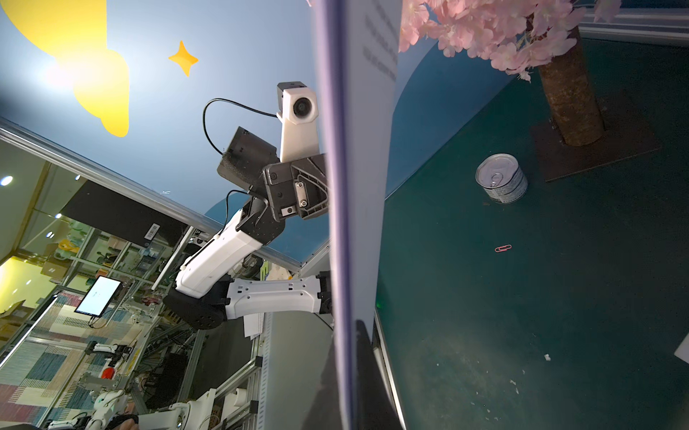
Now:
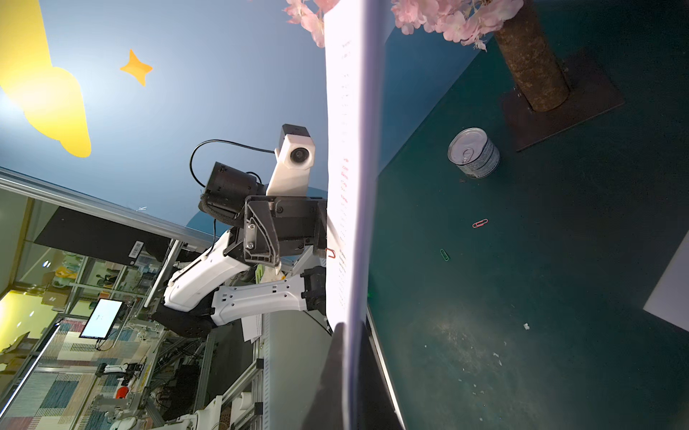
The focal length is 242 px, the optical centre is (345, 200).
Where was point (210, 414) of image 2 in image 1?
[202, 406]
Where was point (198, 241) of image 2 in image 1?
[214, 231]
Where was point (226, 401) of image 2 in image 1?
[220, 395]
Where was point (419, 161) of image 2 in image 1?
[441, 179]
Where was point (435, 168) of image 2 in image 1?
[458, 188]
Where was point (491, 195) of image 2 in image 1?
[516, 222]
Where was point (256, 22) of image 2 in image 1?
[302, 28]
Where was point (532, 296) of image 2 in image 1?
[554, 327]
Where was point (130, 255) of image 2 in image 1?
[146, 236]
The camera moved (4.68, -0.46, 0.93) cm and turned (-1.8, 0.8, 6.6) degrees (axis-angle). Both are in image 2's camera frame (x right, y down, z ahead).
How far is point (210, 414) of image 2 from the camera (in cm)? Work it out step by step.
In image 1: (202, 406)
Lens distortion: small, but non-square pixels can throw off triangulation
Depth ≈ 92.2 cm
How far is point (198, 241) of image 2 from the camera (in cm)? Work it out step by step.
In image 1: (214, 231)
Lens distortion: small
With the camera's turn undone = (214, 231) rotated by (1.8, -0.8, -6.6) degrees = (214, 239)
Disparity in x = 214 − 198 = 16 px
Pixels from centre = 214 − 345 = -131 px
Depth = (focal length × move right − pixels from centre × move ahead) / disparity = (242 × 4.68 − (-131) × 0.93) / 16 = (1132.56 − (-121.83)) / 16 = 1254.39 / 16 = 78.4 cm
